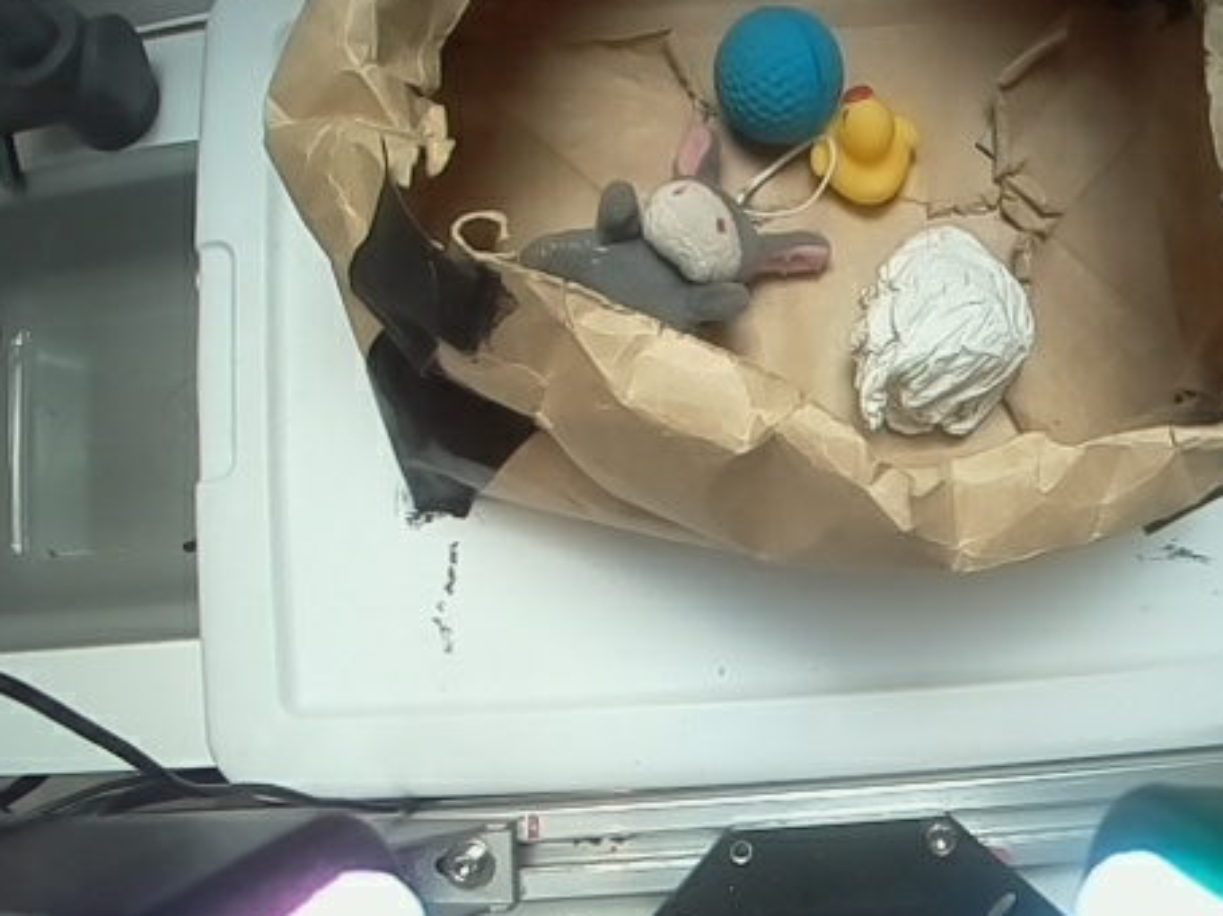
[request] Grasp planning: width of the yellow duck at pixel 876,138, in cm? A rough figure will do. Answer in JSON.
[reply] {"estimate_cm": 3}
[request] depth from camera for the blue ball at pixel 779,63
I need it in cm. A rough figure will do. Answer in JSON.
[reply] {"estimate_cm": 26}
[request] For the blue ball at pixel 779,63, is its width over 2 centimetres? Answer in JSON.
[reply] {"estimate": true}
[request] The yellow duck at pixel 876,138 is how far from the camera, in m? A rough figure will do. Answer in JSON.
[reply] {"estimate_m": 0.27}
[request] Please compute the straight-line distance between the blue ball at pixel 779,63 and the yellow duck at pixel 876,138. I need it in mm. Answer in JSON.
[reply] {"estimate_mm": 38}
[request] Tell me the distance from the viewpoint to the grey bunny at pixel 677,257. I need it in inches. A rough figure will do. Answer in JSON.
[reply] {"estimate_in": 10}
